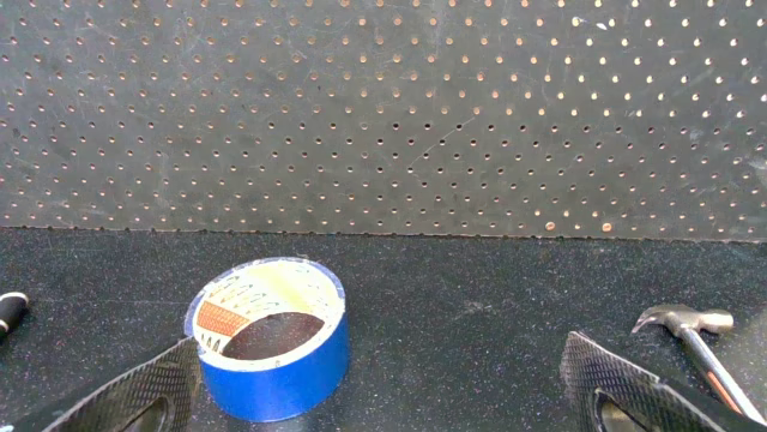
Question: Tell me whether the jaws would still fall short of the hammer seen at (x=683, y=319) once pushed 30 centimeters along their axis.
Answer: No

Question: Tell me the sideways offset of the tape roll seen at (x=265, y=323) relative to the end effector. Give it in cm.
Answer: left: 8.7

Question: How much further along its pointing direction must the tool tip go to reach the level of the tape roll seen at (x=265, y=323)? Give it in cm.
Answer: 13.9

